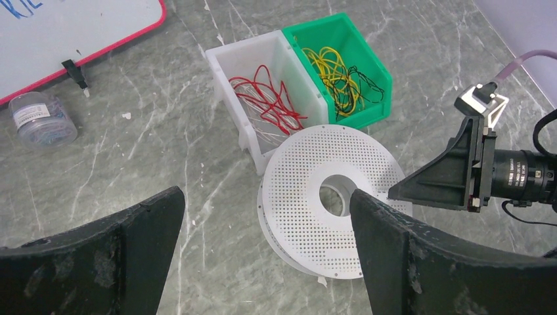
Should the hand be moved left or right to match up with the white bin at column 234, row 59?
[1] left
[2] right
1
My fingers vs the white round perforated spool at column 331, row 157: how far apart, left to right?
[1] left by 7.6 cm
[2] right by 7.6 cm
2
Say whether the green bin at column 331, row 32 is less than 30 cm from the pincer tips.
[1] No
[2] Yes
1
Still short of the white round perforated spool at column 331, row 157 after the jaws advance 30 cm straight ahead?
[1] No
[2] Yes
1
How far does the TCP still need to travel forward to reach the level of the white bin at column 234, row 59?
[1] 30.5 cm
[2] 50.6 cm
1
